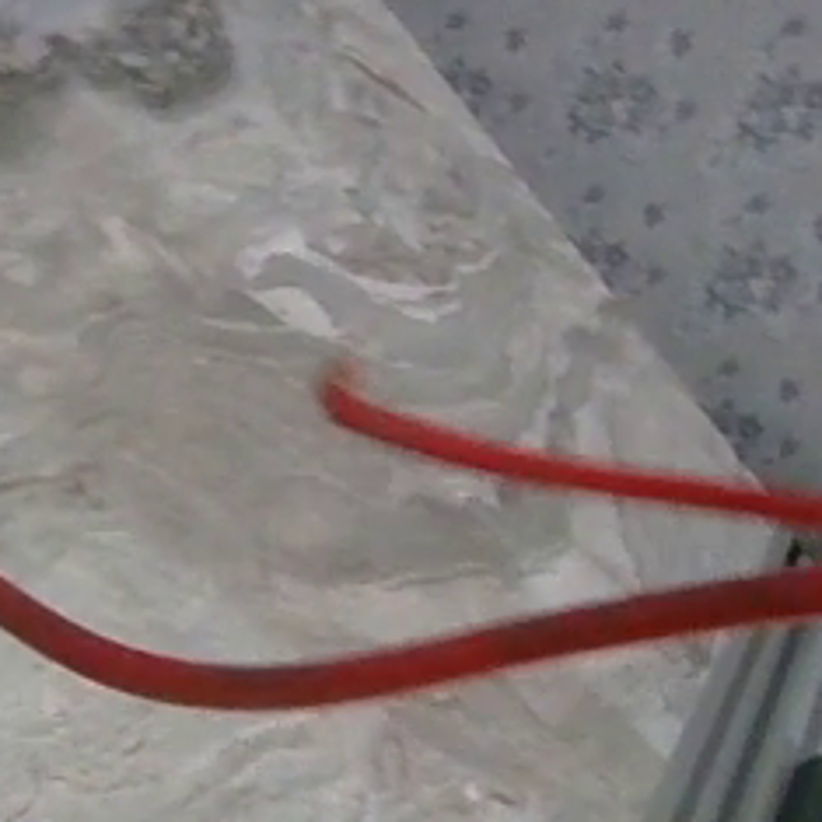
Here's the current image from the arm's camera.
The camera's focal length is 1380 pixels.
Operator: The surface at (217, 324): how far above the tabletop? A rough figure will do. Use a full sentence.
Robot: Measured up from the tabletop, the surface at (217, 324) is at 0 centimeters.
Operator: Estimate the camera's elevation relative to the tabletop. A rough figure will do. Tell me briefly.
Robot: The lens's height over the tabletop is 25 centimeters.
